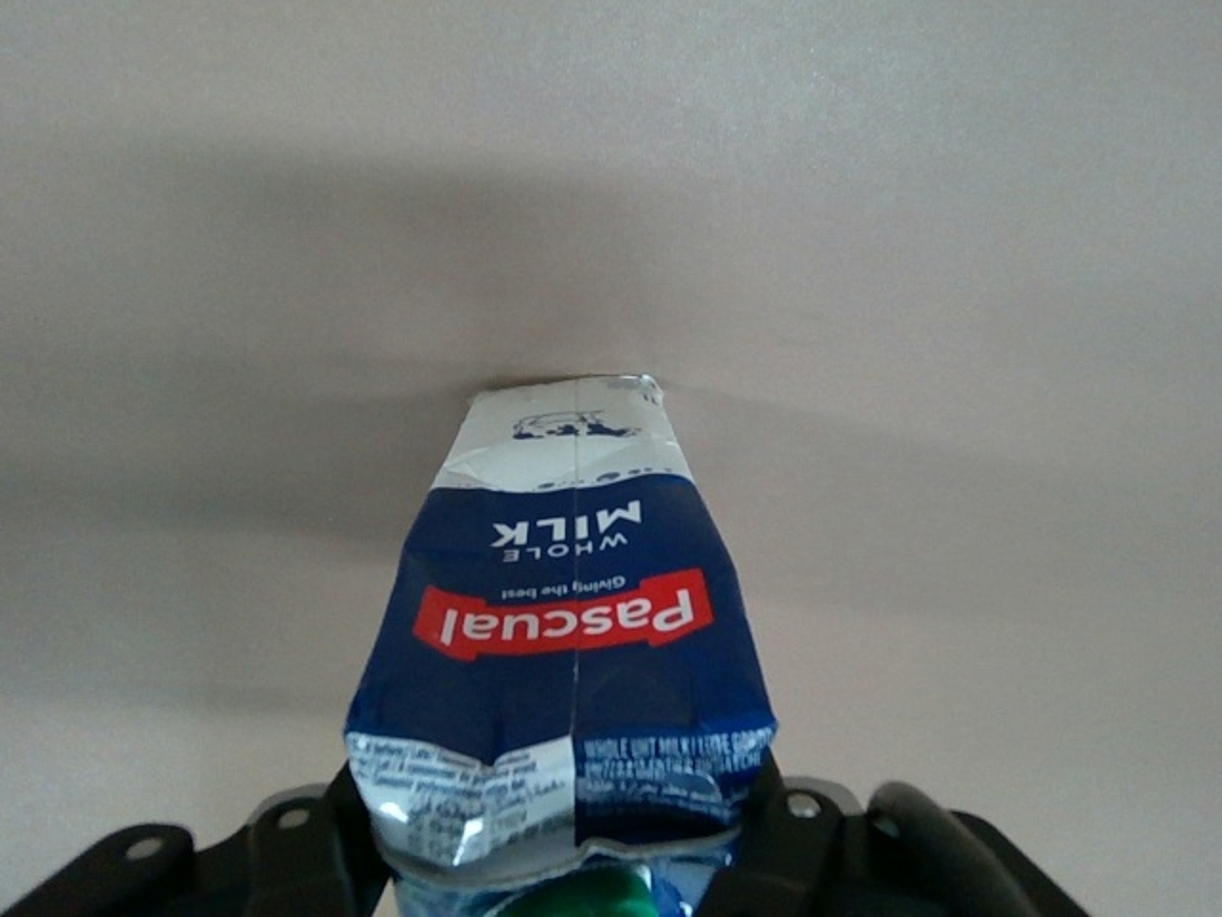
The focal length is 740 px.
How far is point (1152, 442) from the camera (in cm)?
30.8
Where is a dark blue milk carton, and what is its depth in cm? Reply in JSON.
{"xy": [562, 698], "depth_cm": 11.7}
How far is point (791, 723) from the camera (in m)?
0.364
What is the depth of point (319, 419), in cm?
29.6
